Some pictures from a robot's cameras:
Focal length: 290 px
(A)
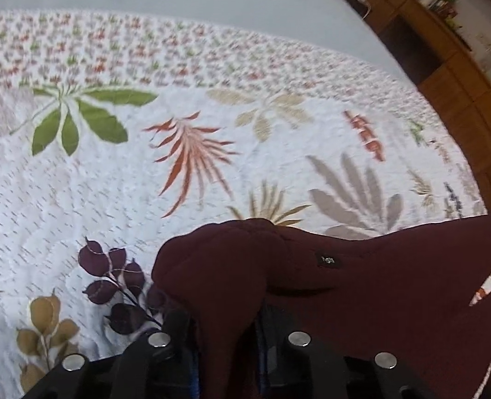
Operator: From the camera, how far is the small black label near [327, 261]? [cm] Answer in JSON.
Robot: {"answer_cm": 17.5}
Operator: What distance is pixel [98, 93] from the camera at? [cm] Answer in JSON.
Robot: {"answer_cm": 23.0}
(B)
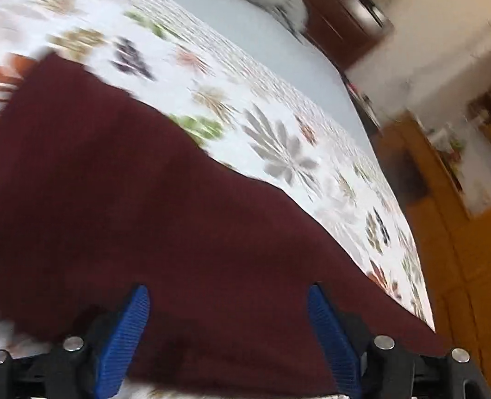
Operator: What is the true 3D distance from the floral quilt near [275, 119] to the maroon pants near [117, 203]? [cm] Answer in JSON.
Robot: {"answer_cm": 39.1}
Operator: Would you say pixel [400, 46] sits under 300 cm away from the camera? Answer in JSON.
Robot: {"answer": true}
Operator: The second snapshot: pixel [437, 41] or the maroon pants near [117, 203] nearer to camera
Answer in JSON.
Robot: {"answer": "maroon pants near [117, 203]"}
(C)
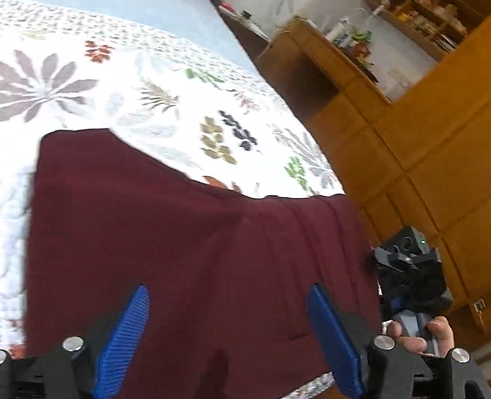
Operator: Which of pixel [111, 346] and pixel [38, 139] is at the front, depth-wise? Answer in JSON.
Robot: {"answer": "pixel [111, 346]"}
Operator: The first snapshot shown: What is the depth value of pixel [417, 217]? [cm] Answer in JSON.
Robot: {"answer_cm": 35.8}
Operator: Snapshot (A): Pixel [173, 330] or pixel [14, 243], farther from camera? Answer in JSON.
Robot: {"answer": "pixel [14, 243]"}
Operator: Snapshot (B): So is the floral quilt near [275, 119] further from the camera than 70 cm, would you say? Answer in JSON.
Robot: {"answer": false}
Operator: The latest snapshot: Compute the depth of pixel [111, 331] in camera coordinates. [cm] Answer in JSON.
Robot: {"answer_cm": 7.6}
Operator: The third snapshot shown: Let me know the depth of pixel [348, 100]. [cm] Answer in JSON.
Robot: {"answer_cm": 159.1}
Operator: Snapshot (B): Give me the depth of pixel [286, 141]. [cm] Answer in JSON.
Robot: {"answer_cm": 46.9}
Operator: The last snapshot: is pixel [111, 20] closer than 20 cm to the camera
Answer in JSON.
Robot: {"answer": false}
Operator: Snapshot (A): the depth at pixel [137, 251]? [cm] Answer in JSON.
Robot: {"answer_cm": 18.3}
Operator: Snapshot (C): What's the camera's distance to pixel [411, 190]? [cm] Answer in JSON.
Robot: {"answer_cm": 127.9}
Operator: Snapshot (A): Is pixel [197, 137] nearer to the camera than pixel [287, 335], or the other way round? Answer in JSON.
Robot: {"answer": "pixel [287, 335]"}
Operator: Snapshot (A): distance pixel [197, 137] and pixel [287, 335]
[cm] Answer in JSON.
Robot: {"answer_cm": 21.4}
